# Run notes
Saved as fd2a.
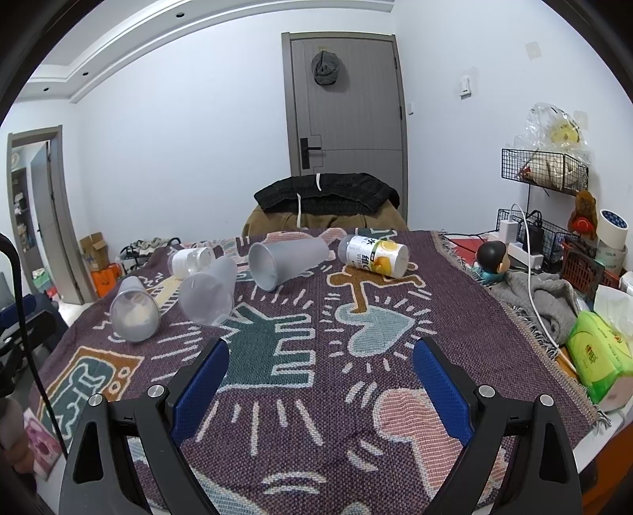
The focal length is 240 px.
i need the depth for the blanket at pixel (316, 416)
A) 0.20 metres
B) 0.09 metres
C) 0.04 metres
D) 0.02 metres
A
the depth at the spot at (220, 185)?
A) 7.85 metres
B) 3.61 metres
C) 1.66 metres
C
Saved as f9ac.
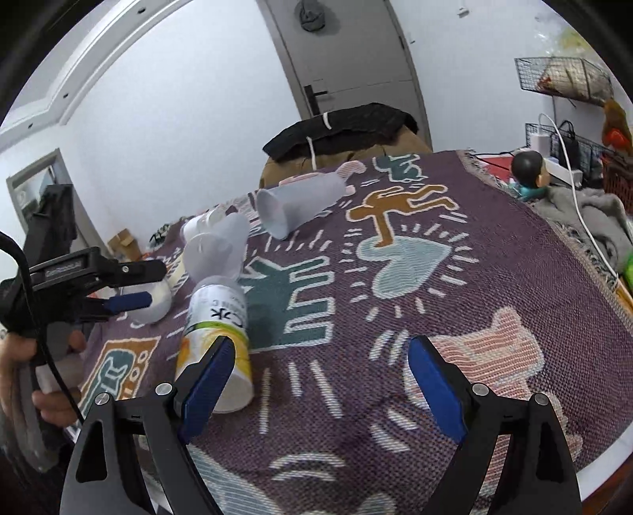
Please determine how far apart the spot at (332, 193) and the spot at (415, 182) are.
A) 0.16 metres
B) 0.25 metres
A
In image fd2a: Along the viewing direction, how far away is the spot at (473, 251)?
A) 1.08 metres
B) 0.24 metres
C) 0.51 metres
C
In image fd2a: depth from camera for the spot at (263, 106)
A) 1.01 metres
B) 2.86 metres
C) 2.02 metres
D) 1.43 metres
D
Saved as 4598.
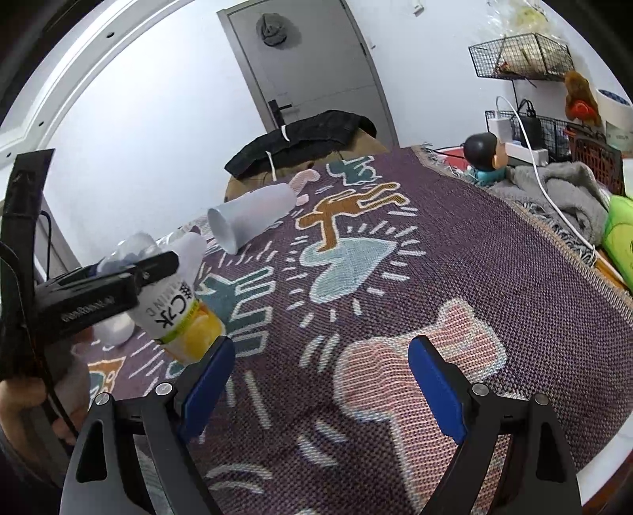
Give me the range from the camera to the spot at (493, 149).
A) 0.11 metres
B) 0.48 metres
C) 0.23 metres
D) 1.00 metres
C
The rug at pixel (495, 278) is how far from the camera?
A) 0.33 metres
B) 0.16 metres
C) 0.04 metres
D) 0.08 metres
B
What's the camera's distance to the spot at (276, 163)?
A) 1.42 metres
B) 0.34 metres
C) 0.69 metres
C
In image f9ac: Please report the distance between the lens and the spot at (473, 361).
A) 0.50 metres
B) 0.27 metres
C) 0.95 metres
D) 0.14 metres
D
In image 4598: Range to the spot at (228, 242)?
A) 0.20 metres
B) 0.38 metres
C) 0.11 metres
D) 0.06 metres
B
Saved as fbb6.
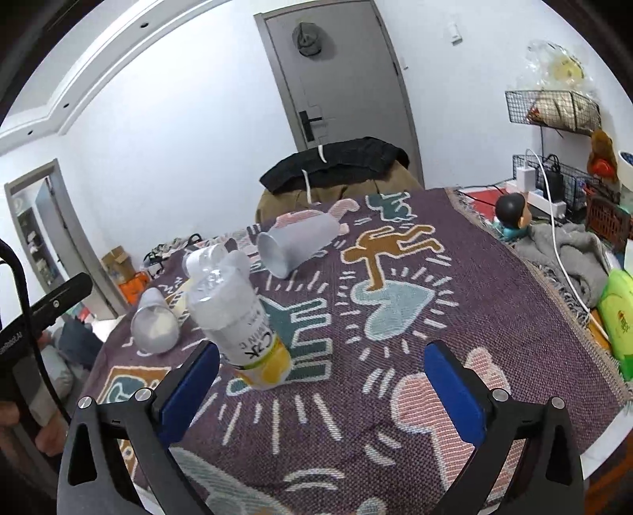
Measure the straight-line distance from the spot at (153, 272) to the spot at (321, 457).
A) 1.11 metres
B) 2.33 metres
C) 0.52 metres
B
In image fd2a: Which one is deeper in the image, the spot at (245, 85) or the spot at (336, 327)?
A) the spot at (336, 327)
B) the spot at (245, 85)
B
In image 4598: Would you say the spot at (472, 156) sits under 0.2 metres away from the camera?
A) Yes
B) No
B
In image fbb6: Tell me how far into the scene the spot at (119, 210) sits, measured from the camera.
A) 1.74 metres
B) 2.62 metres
A
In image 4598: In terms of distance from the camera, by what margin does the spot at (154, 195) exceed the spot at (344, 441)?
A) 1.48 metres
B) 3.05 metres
A
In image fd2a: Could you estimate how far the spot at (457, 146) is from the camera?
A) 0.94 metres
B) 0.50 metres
A
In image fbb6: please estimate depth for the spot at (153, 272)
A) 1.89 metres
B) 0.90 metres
A
